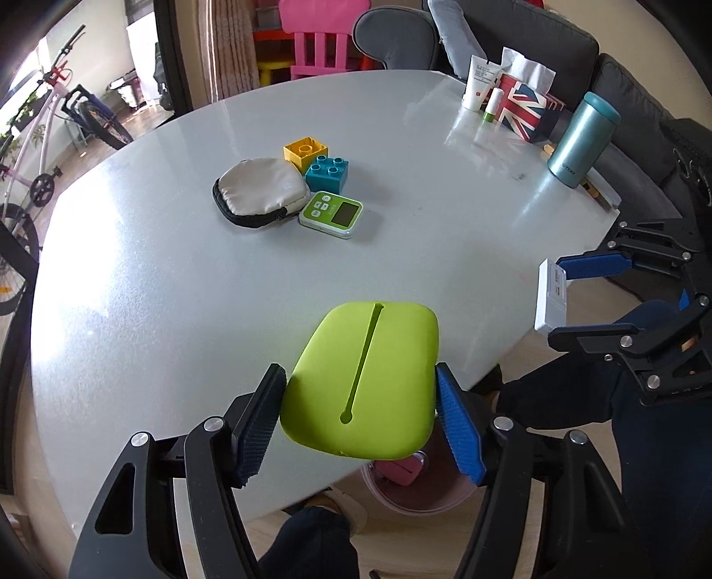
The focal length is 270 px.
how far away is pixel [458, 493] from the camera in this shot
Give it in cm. Its depth is about 33.9 cm.
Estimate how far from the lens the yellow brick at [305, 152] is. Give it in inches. Roughly 9.0 in.
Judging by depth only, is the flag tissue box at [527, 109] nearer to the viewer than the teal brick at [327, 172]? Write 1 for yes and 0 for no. 0
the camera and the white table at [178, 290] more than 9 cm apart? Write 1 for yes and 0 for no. 1
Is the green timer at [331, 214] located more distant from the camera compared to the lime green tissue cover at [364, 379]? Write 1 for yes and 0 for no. 1
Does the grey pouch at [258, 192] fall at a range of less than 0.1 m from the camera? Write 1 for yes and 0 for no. 0
